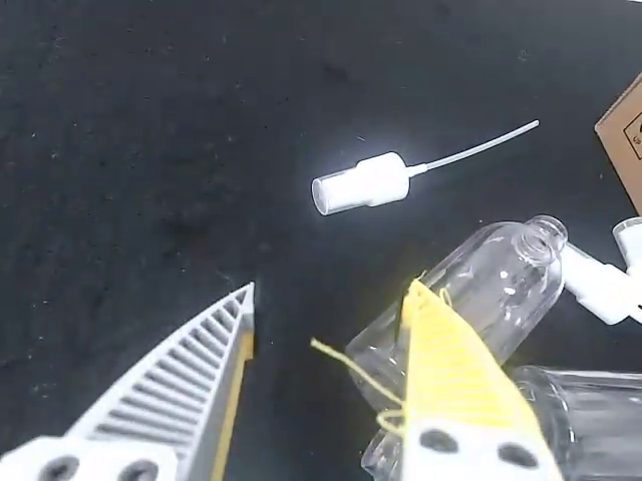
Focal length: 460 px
sensor-to-point at (x=504, y=189) distance (cm):
26
sensor-to-point at (x=438, y=357) distance (cm):
11
sensor-to-point at (x=269, y=248) distance (cm):
21
sensor-to-point at (x=374, y=267) distance (cm):
21
sensor-to-point at (x=541, y=76) distance (cm):
33
sensor-to-point at (x=316, y=173) distance (cm):
24
the point at (x=136, y=316) camera depth (cm):
18
distance the point at (x=541, y=76) to the point at (x=374, y=267) (cm):
22
